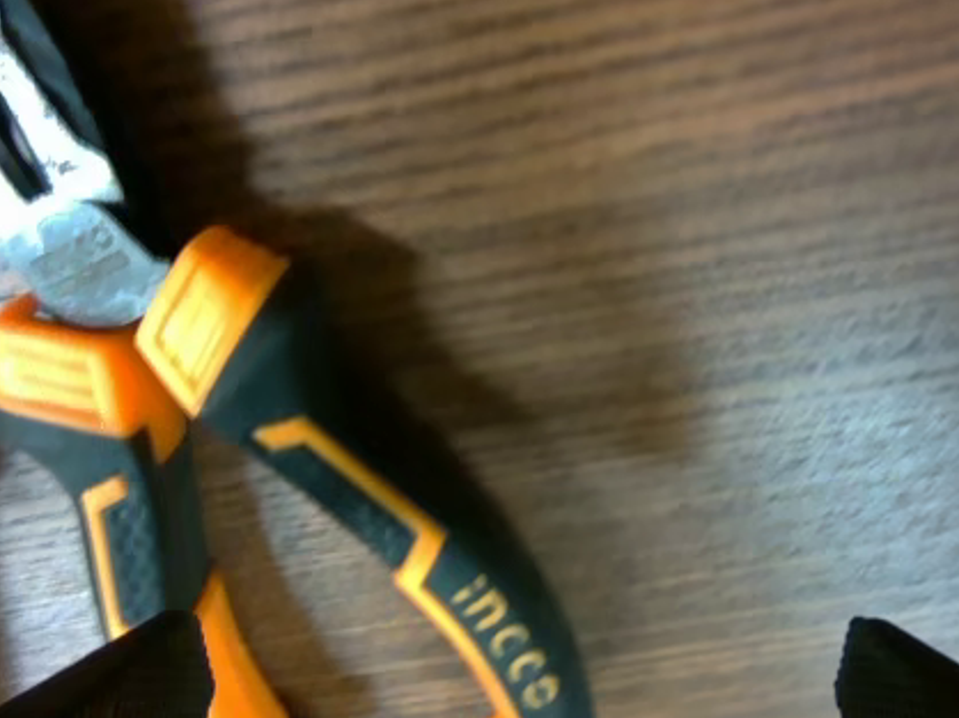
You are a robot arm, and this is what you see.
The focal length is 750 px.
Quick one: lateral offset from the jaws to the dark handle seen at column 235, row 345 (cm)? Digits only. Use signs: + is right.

-3.5

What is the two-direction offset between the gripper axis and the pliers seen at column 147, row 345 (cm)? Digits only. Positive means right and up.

(-4.7, +3.6)

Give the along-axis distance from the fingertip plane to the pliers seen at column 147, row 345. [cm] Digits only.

1.3

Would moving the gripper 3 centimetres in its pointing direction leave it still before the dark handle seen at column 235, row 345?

Nope

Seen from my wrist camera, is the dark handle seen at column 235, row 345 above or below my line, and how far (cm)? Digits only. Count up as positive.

+3.7

